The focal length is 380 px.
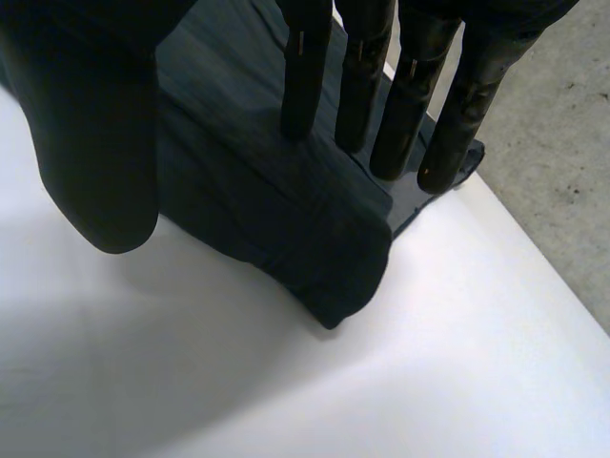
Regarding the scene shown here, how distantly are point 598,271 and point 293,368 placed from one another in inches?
17.62

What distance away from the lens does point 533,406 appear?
291mm

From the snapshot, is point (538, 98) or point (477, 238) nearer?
point (477, 238)

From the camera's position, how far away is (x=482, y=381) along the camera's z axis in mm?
275

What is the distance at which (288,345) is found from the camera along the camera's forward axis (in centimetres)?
20.4

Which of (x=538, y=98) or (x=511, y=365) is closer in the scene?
(x=511, y=365)

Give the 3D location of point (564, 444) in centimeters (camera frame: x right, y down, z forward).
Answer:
(20.4, 16.9, 28.8)

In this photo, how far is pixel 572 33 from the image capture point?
1.538 feet

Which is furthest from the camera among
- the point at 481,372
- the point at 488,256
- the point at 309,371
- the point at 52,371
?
the point at 488,256

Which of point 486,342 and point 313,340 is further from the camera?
point 486,342

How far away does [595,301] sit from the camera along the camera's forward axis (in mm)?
457

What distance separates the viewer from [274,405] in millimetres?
184

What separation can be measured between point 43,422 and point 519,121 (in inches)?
22.99

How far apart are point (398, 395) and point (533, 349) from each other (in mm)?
188

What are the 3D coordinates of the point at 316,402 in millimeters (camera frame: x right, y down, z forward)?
(8, 92, 197)

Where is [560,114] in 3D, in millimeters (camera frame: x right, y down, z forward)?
(333, -144, 478)

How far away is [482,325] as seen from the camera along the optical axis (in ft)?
1.024

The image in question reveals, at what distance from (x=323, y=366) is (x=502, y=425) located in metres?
0.153

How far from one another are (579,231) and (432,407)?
0.368 meters

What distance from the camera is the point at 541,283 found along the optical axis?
431 mm

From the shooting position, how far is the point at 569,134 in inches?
18.58

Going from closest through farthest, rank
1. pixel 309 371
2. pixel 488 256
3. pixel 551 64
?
pixel 309 371 → pixel 488 256 → pixel 551 64
